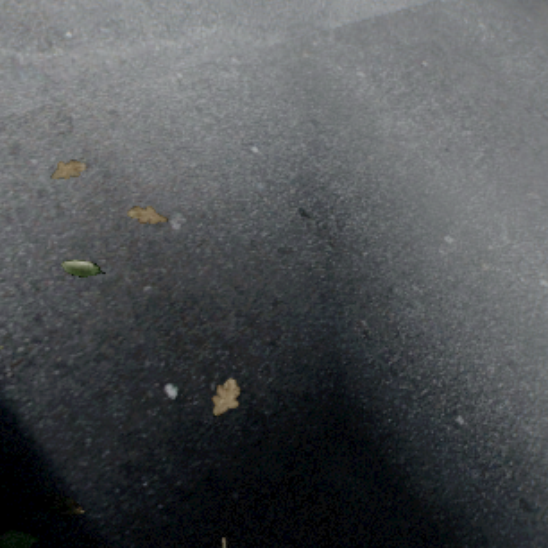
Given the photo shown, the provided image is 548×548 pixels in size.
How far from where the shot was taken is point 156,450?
228 cm

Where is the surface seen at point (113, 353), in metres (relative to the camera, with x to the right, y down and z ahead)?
(-0.71, 0.36, 2.47)

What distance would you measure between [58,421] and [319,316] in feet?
4.50

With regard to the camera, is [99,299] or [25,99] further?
[25,99]

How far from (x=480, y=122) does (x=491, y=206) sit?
2.81ft

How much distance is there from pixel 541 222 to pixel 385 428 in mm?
2101

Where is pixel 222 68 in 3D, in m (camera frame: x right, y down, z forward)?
(-0.34, -1.30, 3.84)

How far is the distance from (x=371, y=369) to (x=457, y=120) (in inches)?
91.8

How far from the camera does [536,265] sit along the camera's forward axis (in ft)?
12.2

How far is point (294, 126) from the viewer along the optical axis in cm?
374

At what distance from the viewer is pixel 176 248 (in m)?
2.90

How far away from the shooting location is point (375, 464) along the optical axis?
101 inches

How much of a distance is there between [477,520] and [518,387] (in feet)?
2.73

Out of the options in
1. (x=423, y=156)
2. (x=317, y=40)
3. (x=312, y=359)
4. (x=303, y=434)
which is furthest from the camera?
(x=317, y=40)

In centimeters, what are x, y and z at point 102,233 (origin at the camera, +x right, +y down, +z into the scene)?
(-85, -18, 281)

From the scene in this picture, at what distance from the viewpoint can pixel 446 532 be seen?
2.48m

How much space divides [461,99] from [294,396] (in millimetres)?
2967

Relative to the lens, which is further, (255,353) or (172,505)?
(255,353)

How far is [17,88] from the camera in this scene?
10.4 feet

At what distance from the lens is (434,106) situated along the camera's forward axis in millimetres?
4370

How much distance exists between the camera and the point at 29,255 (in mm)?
2613

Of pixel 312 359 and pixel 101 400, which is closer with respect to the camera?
pixel 101 400

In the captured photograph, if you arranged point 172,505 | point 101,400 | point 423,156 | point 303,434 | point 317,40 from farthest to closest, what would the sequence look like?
point 317,40 > point 423,156 > point 303,434 > point 101,400 > point 172,505
